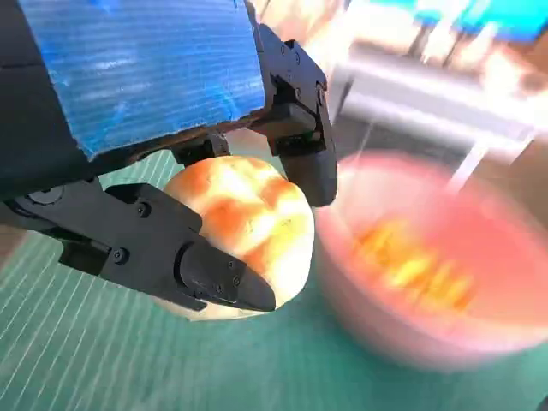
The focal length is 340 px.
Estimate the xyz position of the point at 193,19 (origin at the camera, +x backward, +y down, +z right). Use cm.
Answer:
(-6.5, -3.7, -1.5)

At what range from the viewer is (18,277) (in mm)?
255

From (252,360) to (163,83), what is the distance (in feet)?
0.756

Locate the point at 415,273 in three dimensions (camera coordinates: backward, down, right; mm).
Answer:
(-291, 57, 124)

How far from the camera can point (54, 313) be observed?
240 millimetres

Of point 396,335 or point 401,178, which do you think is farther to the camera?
point 401,178

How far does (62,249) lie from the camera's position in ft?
0.932

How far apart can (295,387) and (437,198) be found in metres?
0.234

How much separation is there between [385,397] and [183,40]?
0.274 meters

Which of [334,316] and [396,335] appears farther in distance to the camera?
[334,316]

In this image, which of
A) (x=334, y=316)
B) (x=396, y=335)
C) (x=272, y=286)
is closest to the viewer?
(x=272, y=286)

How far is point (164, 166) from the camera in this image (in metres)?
0.411

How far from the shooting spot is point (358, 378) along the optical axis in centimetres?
25.6

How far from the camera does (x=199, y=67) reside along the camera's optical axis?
6.7 centimetres

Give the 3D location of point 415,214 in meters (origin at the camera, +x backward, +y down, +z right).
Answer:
(-0.352, 0.007, 0.150)

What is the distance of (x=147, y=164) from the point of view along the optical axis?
1.325 feet

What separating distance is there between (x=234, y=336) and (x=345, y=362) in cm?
9.0

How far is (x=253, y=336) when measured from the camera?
26.3cm

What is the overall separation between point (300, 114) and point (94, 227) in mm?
77

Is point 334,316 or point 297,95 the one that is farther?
point 334,316

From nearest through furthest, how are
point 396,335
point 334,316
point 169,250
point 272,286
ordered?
point 169,250 → point 272,286 → point 396,335 → point 334,316

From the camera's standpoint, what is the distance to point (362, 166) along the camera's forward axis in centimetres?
33.1

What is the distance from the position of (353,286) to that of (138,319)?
0.161 metres
